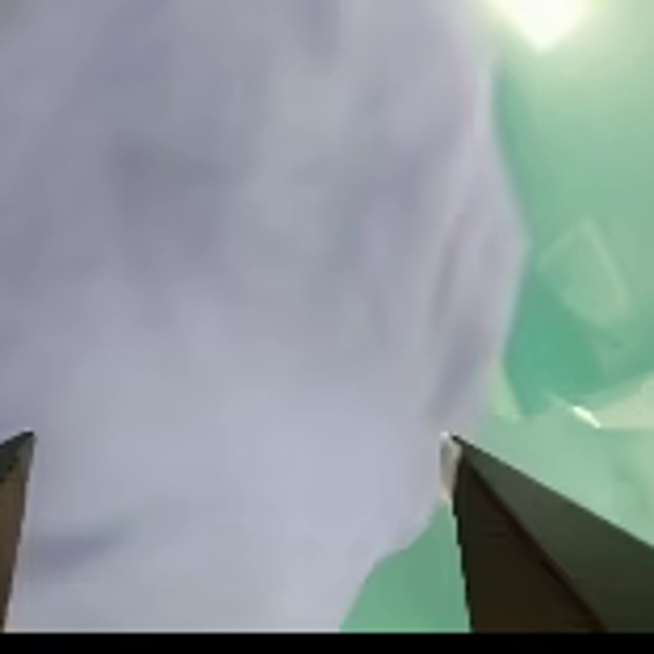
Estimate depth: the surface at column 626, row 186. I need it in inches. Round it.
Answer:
17 inches
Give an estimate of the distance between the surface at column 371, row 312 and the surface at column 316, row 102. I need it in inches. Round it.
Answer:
3 inches
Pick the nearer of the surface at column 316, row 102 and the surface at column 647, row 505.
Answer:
The surface at column 316, row 102
